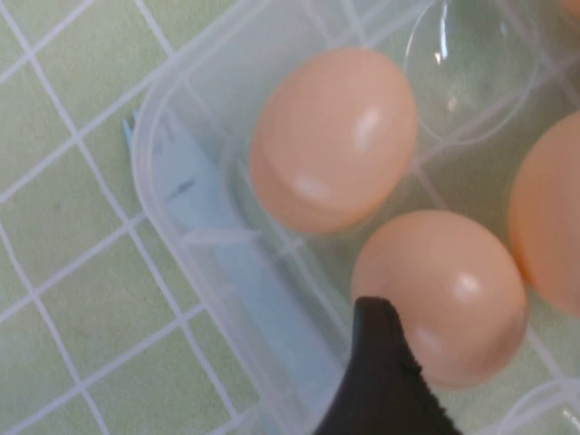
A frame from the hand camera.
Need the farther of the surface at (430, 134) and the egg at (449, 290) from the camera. The surface at (430, 134)
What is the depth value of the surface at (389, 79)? 149 mm
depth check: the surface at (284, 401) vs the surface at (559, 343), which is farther The surface at (284, 401)
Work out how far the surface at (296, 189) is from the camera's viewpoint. 150 mm
